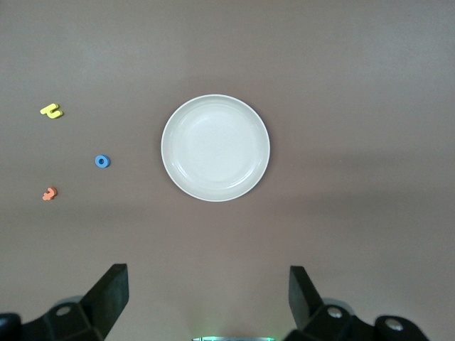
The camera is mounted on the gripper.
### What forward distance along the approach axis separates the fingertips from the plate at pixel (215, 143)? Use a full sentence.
The gripper's remaining advance to be level with the plate at pixel (215, 143) is 14.4 inches.

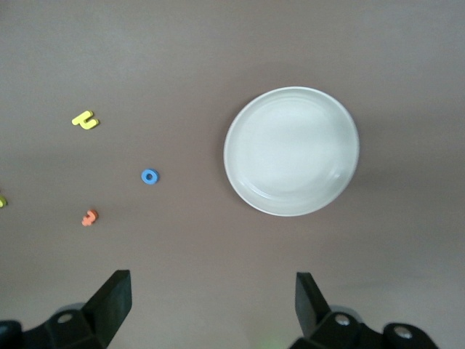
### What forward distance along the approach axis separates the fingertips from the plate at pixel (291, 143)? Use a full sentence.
The gripper's remaining advance to be level with the plate at pixel (291, 143) is 10.9 inches.

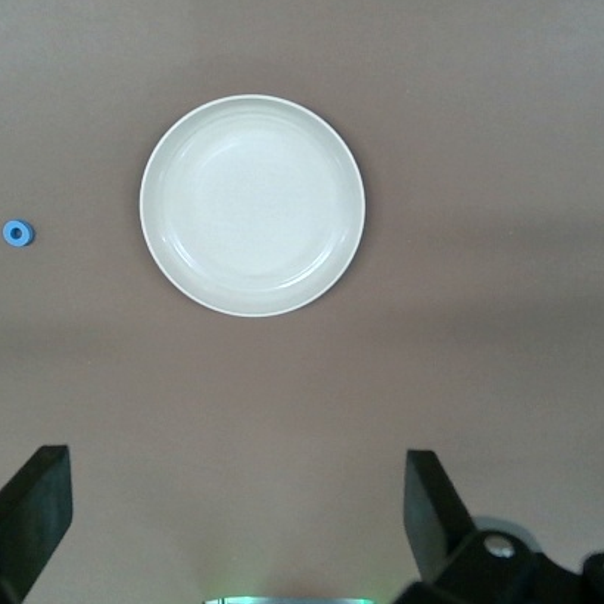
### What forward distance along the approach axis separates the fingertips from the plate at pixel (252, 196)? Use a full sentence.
The gripper's remaining advance to be level with the plate at pixel (252, 196) is 14.4 inches.

